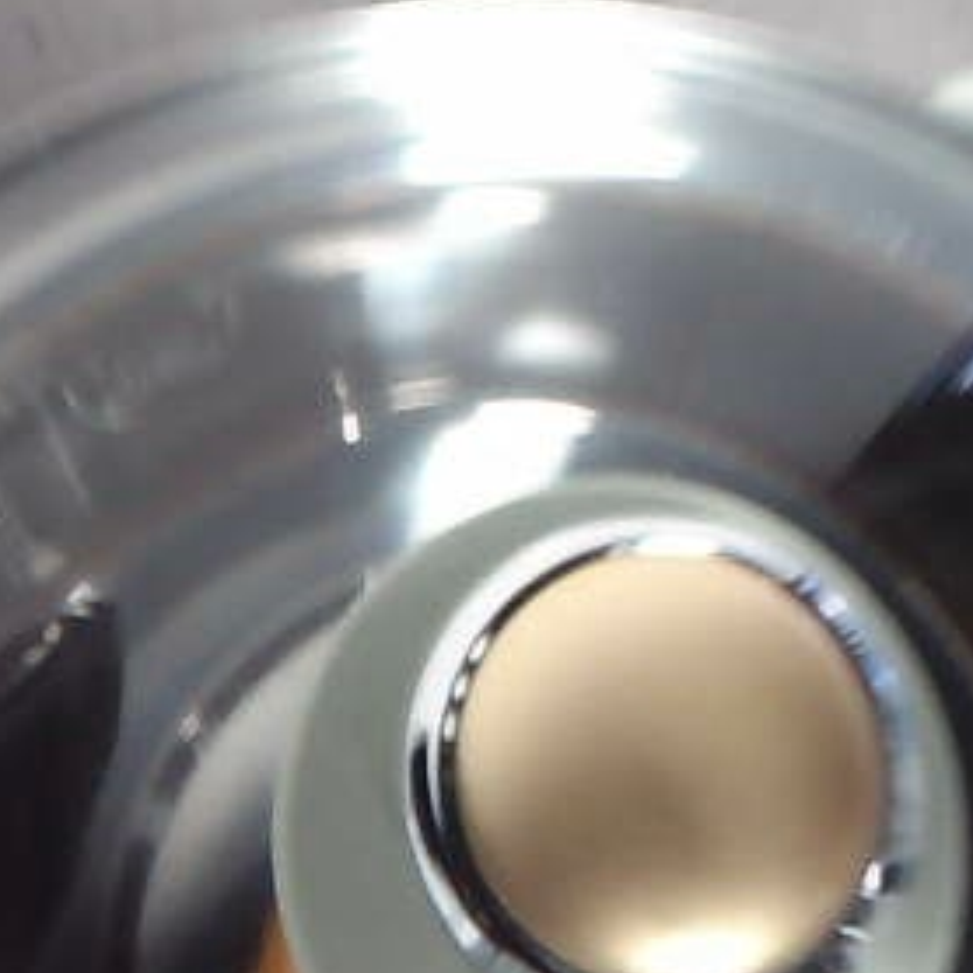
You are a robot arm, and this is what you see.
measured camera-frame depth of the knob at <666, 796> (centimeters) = 14
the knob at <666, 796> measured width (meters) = 0.04
